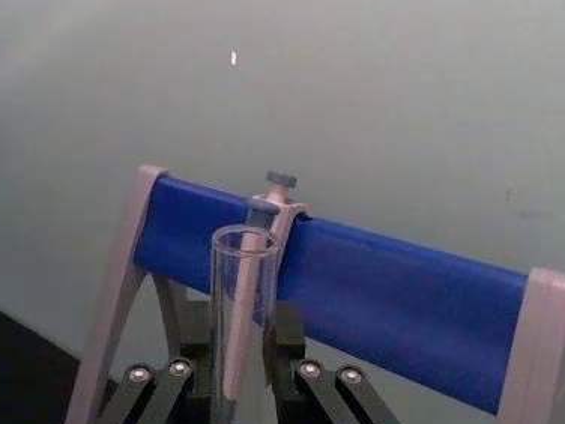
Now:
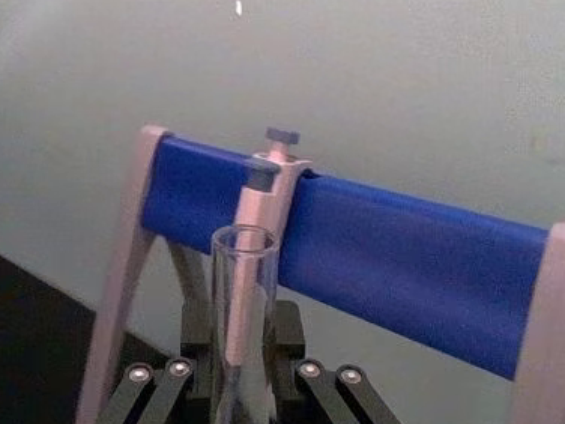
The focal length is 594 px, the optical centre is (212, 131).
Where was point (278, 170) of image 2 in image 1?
[277, 211]
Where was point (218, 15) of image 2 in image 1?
[213, 65]
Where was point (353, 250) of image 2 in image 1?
[345, 289]
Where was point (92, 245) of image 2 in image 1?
[69, 284]
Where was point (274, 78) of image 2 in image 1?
[264, 126]
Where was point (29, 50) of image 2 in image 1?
[18, 87]
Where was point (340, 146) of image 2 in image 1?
[326, 193]
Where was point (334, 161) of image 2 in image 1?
[319, 207]
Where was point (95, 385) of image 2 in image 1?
[78, 422]
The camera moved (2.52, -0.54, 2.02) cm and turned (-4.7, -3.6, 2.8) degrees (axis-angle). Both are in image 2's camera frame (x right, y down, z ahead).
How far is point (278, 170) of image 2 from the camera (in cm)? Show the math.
Match in image 1: (277, 211)
Lens distortion: small
With the camera's turn undone = (277, 211) rotated by (4.7, 3.6, -2.8) degrees = (317, 158)
Shift in x = 317 - 278 = 39 px
Pixels from centre = 317 - 212 = 105 px
Depth = (focal length * move right - pixels from centre * move ahead) / shift = (594 * 2.52 - 105 * 2.02) / 39 = (1496.88 - 212.1) / 39 = 1284.78 / 39 = 32.9 cm
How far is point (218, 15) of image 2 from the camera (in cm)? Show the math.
Match in image 1: (213, 65)
Lens distortion: small
With the camera's turn undone = (213, 65) rotated by (4.7, 3.6, -2.8) degrees = (246, 14)
Shift in x = 246 - 218 = 28 px
Pixels from centre = 246 - 212 = 34 px
Depth = (focal length * move right - pixels from centre * move ahead) / shift = (594 * 2.52 - 34 * 2.02) / 28 = (1496.88 - 68.68) / 28 = 1428.2 / 28 = 51.0 cm
